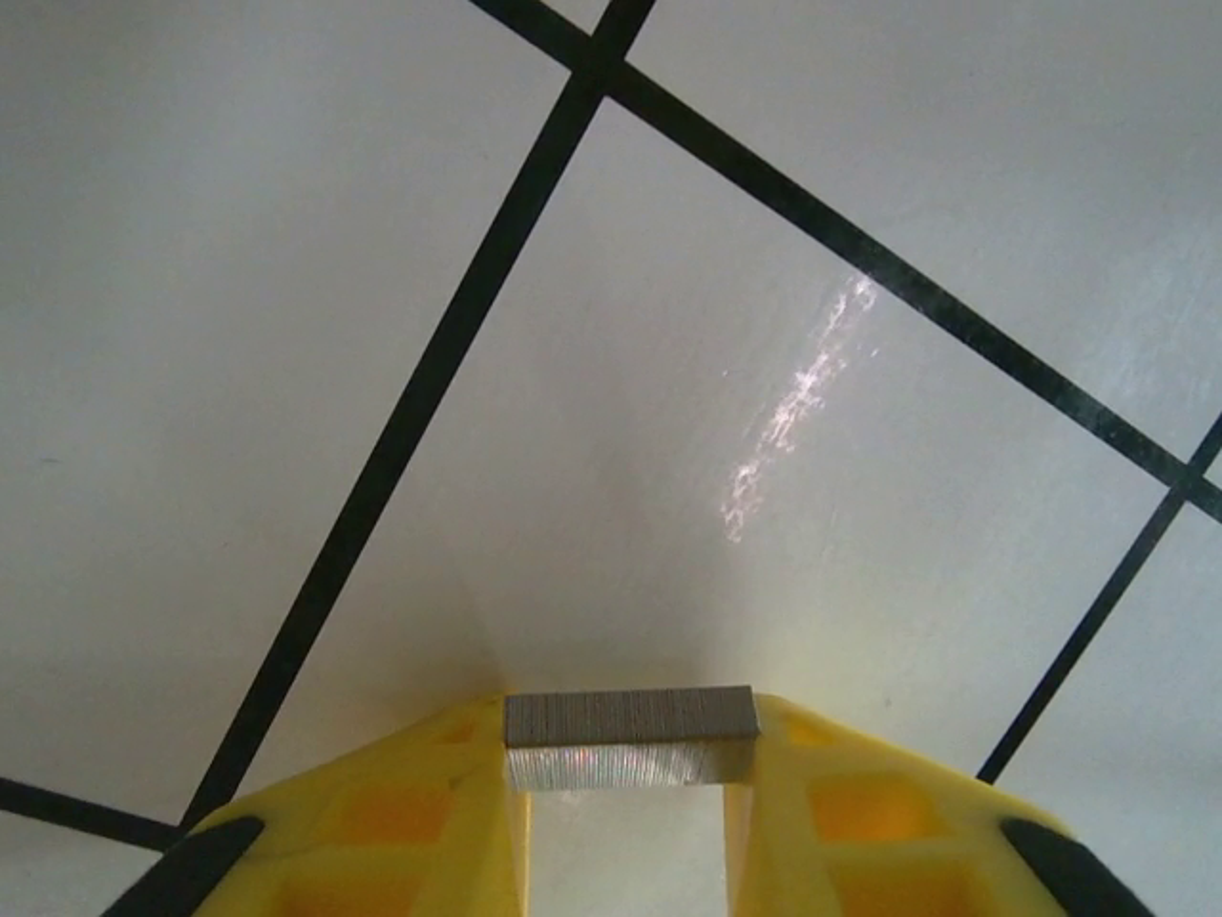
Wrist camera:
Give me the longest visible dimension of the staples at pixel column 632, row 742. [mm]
27 mm, roughly.
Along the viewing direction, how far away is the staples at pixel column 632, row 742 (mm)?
It's about 78 mm away.
